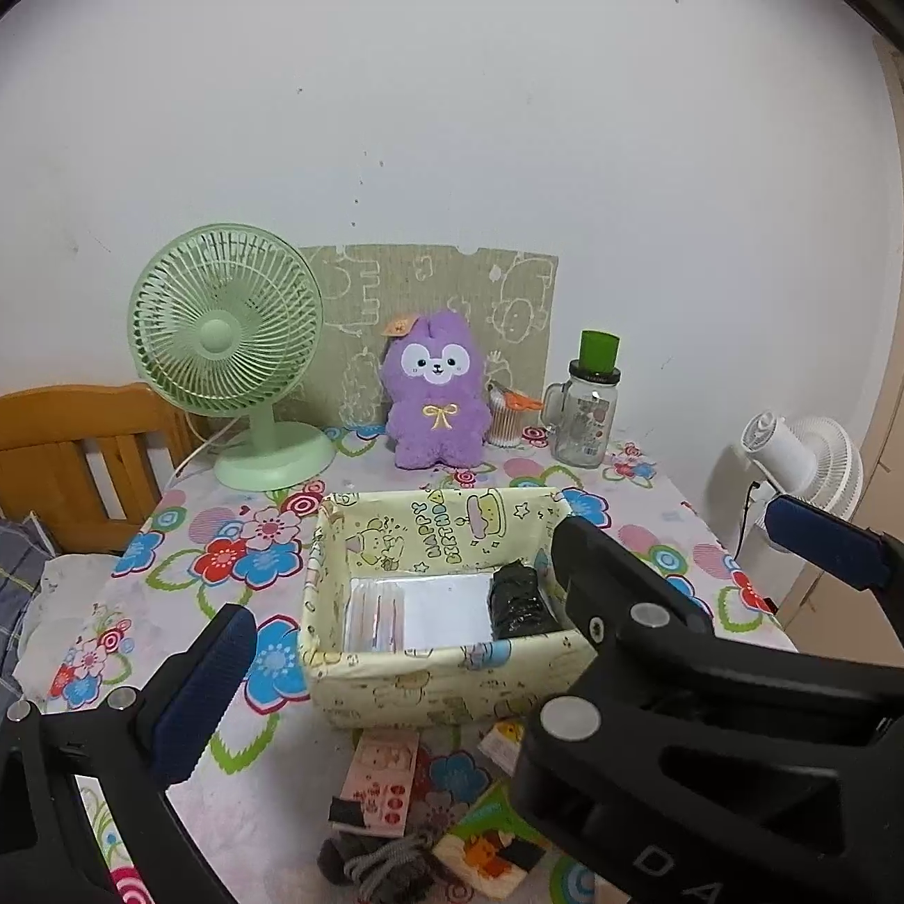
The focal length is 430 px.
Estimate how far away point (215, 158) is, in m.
0.429
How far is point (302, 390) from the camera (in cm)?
65.0
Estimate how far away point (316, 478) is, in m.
0.548
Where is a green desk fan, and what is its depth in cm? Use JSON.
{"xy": [227, 306], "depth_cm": 35.9}
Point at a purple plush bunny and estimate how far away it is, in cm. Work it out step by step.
Pixel: (432, 371)
Opposite edges: (390, 394), (482, 386)
Size in the image = sqrt((482 - 390)**2 + (394 - 386)**2) = 92 px
True size ~ 12.5 cm
Distance from the camera = focal length * true size / size in the image = 430 * 12.5 / 92 = 58.4 cm
